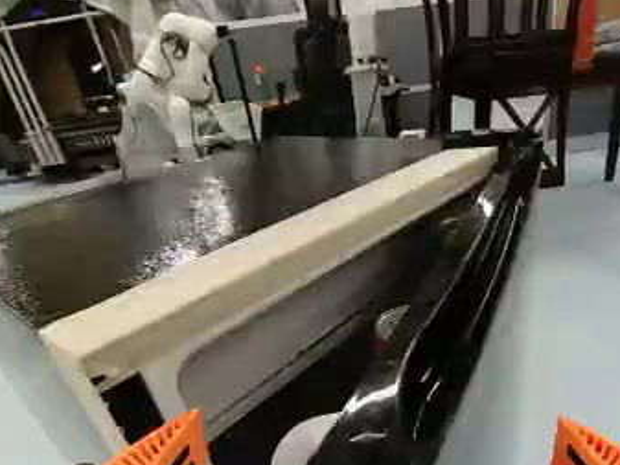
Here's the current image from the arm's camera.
<question>I need the actual distance from point (398,65) to the small fridge located at (221,228), not the on-screen one. Tell me briefly.</question>
<answer>Around 11.3 feet.</answer>
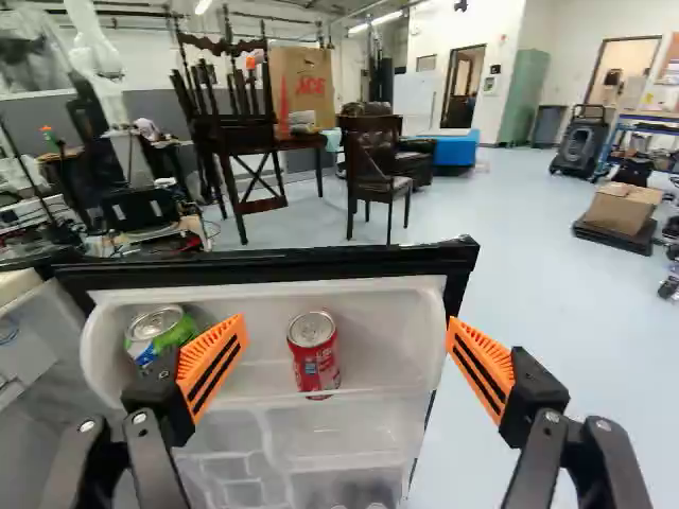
<question>I need the actual distance from the red can located at (315,355) to the green can located at (160,334), not the on-screen one. Tell me briefly.</question>
<answer>Around 0.5 feet.</answer>
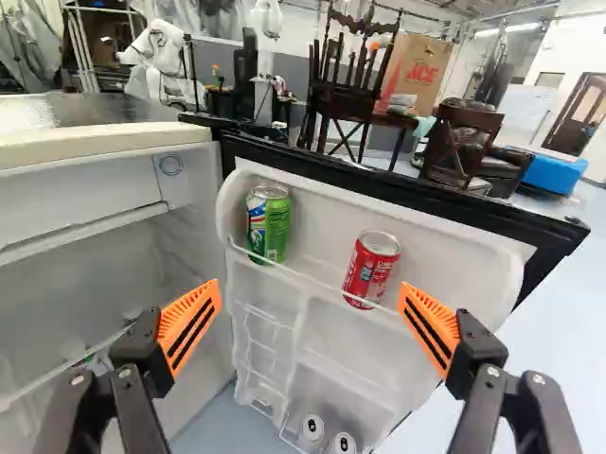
<question>I need the actual distance from the green can located at (270,226) to point (199,218), not the on-screen one. Tell me briefly.</question>
<answer>Around 0.8 feet.</answer>
